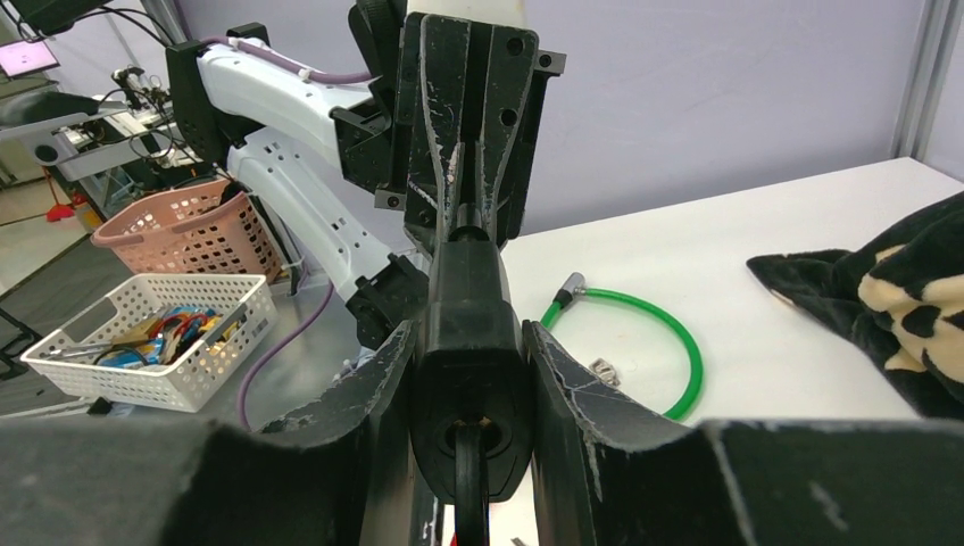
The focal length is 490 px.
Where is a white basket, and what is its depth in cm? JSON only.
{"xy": [179, 387], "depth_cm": 60.7}
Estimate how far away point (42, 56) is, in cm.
336.2
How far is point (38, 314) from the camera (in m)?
3.066
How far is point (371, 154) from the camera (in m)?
0.351
